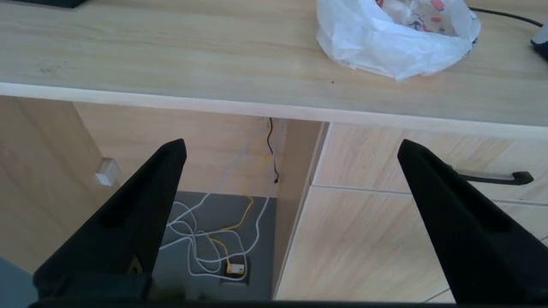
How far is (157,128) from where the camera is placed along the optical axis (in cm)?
99.6

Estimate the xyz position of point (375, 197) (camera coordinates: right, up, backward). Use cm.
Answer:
(15.5, -5.9, -45.8)

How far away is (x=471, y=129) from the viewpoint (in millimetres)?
339

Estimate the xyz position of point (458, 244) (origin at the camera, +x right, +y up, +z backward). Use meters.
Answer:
(0.058, -0.027, -0.092)

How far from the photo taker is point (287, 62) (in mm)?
383

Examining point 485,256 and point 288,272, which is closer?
point 485,256

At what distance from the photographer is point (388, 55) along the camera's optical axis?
0.995ft

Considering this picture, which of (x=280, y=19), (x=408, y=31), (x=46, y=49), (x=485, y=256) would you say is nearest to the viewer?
(x=485, y=256)

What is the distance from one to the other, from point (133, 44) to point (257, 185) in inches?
34.82

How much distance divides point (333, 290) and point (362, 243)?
0.323 meters

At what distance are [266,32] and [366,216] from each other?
1.162 feet

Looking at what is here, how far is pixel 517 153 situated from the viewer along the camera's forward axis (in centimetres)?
37.4

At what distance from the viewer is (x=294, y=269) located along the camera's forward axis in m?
0.706

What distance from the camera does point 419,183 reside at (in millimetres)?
118

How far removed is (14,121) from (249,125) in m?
0.646

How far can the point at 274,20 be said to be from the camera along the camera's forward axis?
0.460 metres

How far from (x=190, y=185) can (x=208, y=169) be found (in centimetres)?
15.4

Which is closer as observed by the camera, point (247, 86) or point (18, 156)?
point (247, 86)

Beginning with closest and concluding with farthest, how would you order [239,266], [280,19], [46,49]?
[46,49] → [280,19] → [239,266]

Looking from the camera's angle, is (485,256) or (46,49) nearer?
(485,256)

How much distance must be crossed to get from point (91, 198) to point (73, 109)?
0.354 meters

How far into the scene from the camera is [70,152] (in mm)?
941

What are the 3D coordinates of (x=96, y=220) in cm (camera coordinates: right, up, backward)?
(-5.4, -1.7, -8.1)
